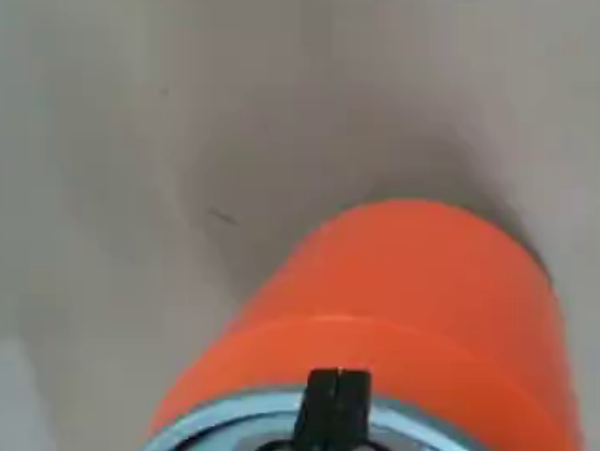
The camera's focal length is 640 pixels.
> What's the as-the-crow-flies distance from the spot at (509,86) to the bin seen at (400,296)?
17.5 cm
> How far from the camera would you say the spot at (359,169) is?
37.5 cm
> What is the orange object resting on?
A pale greyish surface
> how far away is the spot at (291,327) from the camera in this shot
19.6 cm
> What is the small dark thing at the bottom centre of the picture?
It looks like the black tips of the gripper's fingers.
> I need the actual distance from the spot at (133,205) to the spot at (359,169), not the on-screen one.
15.1 cm
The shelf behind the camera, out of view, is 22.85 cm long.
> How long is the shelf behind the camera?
22.85 cm
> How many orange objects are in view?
There is one orange object.
